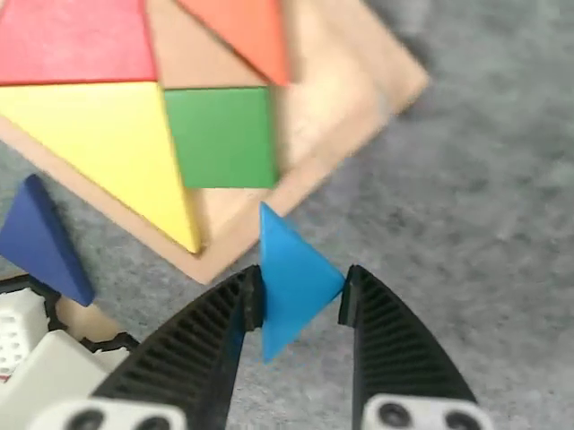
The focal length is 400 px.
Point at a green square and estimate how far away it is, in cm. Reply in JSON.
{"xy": [220, 134], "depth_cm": 13.9}
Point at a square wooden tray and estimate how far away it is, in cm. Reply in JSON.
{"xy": [395, 75], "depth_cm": 12.8}
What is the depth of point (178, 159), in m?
0.15
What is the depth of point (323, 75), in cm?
13.6
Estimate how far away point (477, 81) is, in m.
0.13
